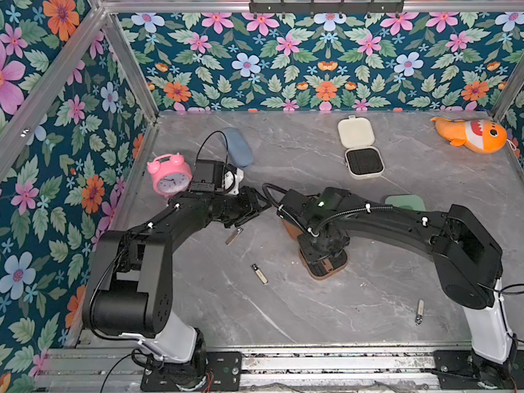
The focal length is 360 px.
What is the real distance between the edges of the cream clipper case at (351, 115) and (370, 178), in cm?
23.0
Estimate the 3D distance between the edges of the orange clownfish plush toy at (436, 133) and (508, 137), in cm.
19.7
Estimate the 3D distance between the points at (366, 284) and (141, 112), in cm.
90.2
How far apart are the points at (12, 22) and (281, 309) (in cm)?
80.9
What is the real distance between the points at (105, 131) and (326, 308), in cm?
75.6
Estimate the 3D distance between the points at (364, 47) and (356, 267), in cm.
62.3
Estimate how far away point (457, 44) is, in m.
1.069
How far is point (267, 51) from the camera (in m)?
1.085
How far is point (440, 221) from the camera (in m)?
0.530
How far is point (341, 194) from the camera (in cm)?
65.1
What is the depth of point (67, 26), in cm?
85.0
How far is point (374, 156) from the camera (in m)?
1.106
